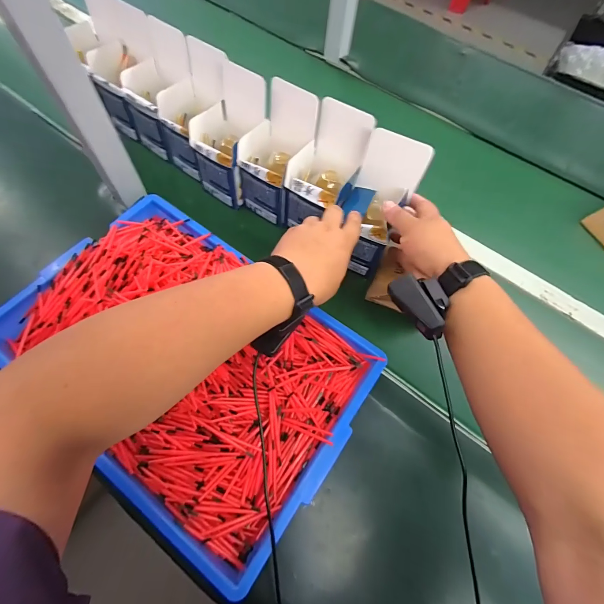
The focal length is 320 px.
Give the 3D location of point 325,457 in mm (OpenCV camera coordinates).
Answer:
(24, 165, 349)

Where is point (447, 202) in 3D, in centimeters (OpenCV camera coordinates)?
(34.0, -23.6, 75.3)

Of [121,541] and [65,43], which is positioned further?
[121,541]

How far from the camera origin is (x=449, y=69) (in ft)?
2.495

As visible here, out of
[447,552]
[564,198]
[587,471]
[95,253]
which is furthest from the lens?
[564,198]

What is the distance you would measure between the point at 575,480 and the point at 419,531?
0.216 metres

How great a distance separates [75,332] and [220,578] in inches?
10.17

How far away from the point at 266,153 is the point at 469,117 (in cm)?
51.0

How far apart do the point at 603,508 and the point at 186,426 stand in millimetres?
344

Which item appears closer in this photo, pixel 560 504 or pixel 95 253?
pixel 560 504

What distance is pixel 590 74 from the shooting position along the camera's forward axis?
5.515 feet

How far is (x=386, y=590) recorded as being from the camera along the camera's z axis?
0.363 meters

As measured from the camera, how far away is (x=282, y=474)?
357mm

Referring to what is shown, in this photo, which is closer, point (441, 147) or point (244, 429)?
point (244, 429)

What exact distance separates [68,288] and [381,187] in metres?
0.433

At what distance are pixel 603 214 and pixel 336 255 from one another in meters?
0.536

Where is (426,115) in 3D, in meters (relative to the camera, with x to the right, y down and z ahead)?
(0.279, -0.420, 0.712)

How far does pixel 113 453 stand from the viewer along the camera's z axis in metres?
0.336

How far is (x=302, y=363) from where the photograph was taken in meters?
0.411

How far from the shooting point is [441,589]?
1.175 feet

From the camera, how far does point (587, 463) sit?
22.1 centimetres

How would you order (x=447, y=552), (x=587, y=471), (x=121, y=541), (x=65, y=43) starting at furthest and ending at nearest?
(x=121, y=541) → (x=447, y=552) → (x=65, y=43) → (x=587, y=471)

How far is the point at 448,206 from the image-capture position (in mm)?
756
